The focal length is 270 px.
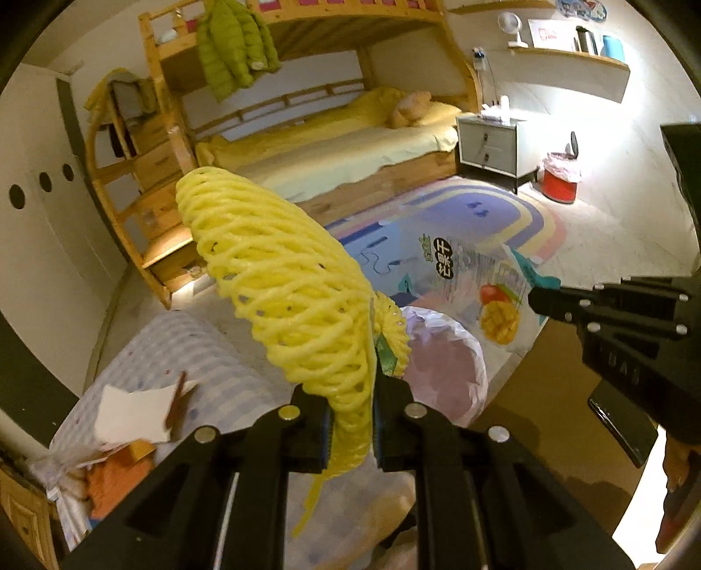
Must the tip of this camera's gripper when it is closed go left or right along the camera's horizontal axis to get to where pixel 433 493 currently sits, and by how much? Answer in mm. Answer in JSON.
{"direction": "right", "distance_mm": 19}

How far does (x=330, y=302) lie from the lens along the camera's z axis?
8.1 centimetres

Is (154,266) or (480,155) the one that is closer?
(154,266)

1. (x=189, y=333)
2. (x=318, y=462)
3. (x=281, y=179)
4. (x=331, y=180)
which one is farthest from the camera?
(x=331, y=180)

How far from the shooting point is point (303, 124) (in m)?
2.12

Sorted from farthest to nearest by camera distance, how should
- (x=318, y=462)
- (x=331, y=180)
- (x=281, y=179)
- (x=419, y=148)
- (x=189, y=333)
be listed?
(x=419, y=148) → (x=331, y=180) → (x=281, y=179) → (x=189, y=333) → (x=318, y=462)

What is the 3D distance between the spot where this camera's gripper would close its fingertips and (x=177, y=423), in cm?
23.8

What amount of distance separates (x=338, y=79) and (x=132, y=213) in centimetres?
233.1

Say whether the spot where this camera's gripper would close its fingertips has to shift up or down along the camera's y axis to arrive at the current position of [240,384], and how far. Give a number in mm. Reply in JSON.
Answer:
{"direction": "down", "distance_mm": 64}

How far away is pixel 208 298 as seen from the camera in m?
1.19

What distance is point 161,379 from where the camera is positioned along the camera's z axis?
284 mm

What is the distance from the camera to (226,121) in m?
1.91

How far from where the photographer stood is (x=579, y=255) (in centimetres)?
85.3

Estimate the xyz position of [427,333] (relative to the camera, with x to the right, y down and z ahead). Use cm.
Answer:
(14.1, 6.5, 47.3)

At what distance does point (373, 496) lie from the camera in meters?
0.17

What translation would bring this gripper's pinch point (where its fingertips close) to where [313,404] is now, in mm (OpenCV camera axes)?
(-12, 0, -49)

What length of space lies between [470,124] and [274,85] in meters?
1.84

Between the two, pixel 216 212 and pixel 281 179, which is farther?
pixel 281 179

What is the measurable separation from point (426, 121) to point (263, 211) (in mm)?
2047

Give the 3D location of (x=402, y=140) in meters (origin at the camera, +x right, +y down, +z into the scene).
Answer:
(0.310, -0.912, 1.372)

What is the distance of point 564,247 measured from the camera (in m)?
0.91

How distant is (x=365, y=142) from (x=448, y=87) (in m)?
1.00

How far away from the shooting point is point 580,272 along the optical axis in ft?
2.58

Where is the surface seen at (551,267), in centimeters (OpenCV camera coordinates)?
(79.6, -11.6, 84.6)

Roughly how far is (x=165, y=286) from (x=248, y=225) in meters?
1.55

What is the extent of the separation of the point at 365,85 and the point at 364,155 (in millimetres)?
1828
